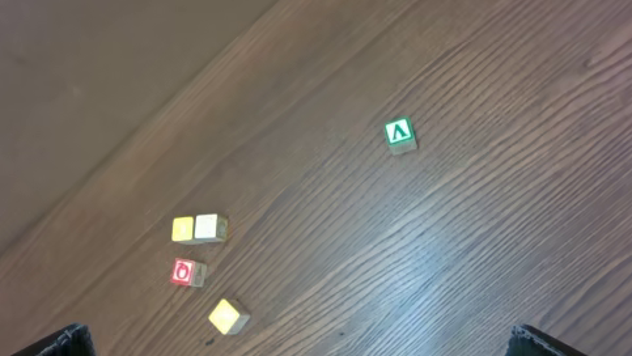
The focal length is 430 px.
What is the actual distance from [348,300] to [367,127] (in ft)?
0.681

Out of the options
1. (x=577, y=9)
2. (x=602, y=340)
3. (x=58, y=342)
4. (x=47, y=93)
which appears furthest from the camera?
(x=47, y=93)

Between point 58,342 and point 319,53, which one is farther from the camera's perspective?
point 319,53

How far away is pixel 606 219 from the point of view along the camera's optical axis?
414mm

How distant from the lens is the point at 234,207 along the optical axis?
0.558 meters

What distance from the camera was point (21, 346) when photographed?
0.610 metres

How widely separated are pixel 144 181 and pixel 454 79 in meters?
0.451

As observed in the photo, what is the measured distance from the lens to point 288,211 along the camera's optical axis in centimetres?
53.0

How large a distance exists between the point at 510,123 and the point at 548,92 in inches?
2.00

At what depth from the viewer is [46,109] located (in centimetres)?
54.9

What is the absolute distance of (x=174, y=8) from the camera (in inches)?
21.98

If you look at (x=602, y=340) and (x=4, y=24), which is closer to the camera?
(x=602, y=340)

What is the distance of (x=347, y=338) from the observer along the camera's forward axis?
460 millimetres

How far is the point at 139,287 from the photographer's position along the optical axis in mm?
572

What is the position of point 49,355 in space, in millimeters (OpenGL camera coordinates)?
(-50, -33, -75)

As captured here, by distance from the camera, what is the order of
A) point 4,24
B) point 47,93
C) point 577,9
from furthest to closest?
point 47,93
point 577,9
point 4,24

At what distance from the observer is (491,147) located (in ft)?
1.541

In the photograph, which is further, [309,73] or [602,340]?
[309,73]

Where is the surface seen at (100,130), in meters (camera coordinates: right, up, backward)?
(-0.324, 0.072, -0.623)

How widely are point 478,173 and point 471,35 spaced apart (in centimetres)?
17.2

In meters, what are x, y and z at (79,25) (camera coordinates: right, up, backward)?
(-0.284, 0.183, -0.500)

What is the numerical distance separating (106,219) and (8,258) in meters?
0.211

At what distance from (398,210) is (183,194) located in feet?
0.986
